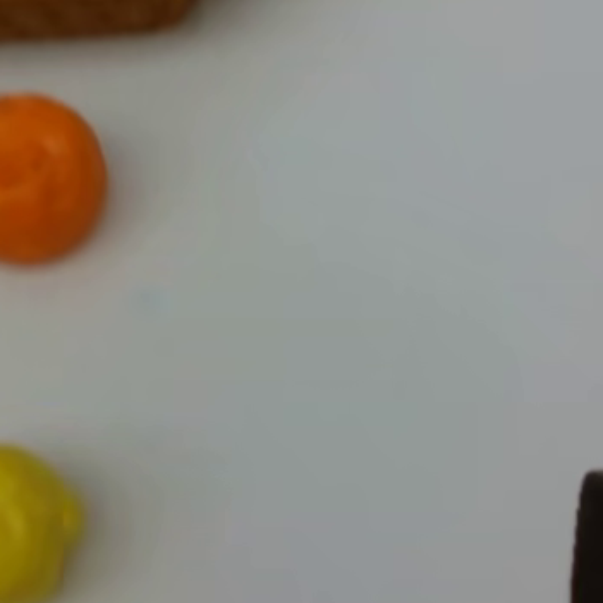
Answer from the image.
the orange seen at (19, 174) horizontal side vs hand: left
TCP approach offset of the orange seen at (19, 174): 293 millimetres
